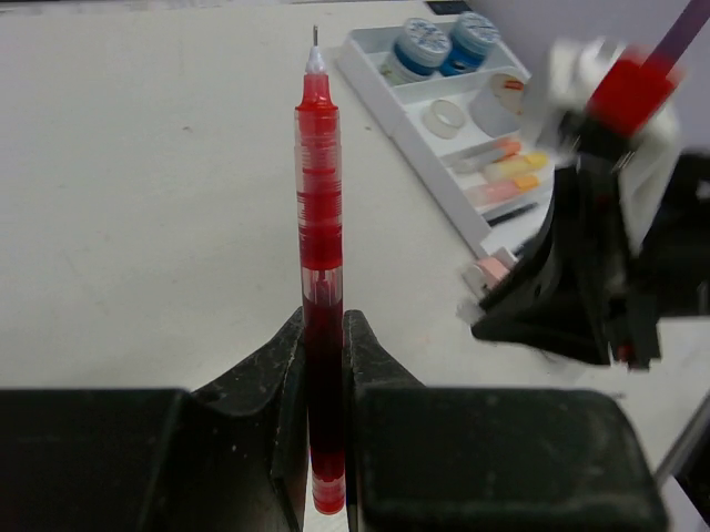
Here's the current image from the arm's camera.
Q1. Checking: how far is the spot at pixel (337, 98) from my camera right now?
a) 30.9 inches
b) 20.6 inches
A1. b

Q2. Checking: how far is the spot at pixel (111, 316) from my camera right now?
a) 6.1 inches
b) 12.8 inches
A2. b

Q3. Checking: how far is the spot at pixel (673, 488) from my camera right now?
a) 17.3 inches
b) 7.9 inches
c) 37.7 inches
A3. a

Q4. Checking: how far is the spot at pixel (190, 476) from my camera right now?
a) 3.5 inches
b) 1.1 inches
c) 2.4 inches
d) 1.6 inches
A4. d

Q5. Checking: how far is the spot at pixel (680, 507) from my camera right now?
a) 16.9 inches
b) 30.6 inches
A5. a

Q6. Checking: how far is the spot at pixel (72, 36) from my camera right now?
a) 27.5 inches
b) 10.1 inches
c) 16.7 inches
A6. c

